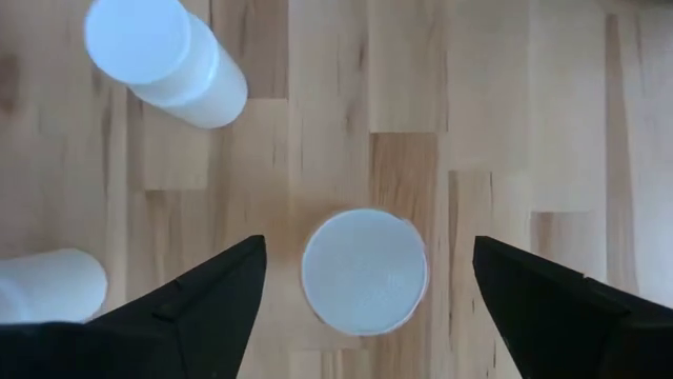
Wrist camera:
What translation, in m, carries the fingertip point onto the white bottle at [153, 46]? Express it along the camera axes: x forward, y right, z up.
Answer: (0.002, -0.073, 0.066)
